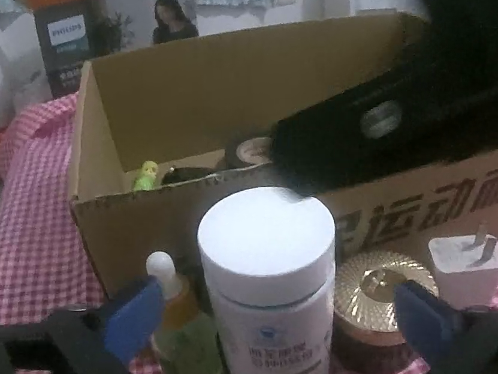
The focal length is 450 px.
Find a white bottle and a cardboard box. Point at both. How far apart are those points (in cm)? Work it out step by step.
White bottle: at (265, 243), depth ~ 15.4 cm
Cardboard box: at (175, 102), depth ~ 36.8 cm
Gap in the image plane ~ 11.9 cm
Depth gap = 36.8 - 15.4 = 21.4 cm
Distance = sqrt(gap in the image plane**2 + depth gap**2) = sqrt(11.9**2 + 21.4**2) = 24.5 cm
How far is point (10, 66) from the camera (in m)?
1.504
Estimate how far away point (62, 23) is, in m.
0.961
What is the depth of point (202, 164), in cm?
38.6
